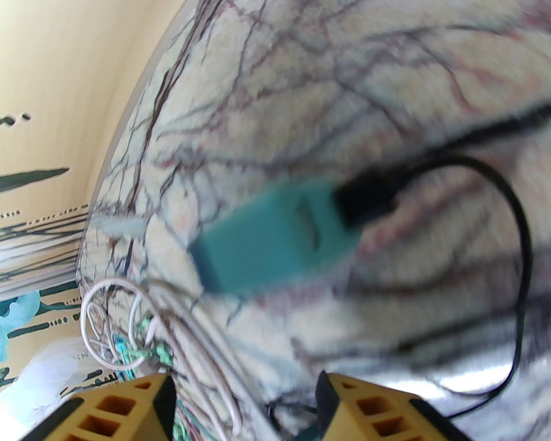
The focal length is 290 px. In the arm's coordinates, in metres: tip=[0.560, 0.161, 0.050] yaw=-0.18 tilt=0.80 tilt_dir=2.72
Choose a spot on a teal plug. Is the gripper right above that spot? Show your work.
Teal plug: at (291, 231)
Spot straight below the gripper: (318, 318)
Error right in the image ≈ 0.010 m (measured in the arm's xy plane; from this camera angle, the point appears left of the landing spot)
Error up in the image ≈ 0.051 m
Image right, in the arm's axes = (cos(yaw), sin(yaw)) = (cos(-0.18), sin(-0.18)) = (0.984, -0.179)
Image up, in the arm's axes = (-sin(yaw), cos(yaw)) = (0.179, 0.984)
Move = error right × image right + error up × image up = 0.010 × (0.984, -0.179) + 0.051 × (0.179, 0.984) = (0.019, 0.048) m
Goal = tip + move = (0.560, 0.161) + (0.019, 0.048) = (0.579, 0.209) m
Distance to move = √(0.019² + 0.048²) = 0.052 m
Lined up (within 0.02 m)? 0.052 ≥ 0.02, so no
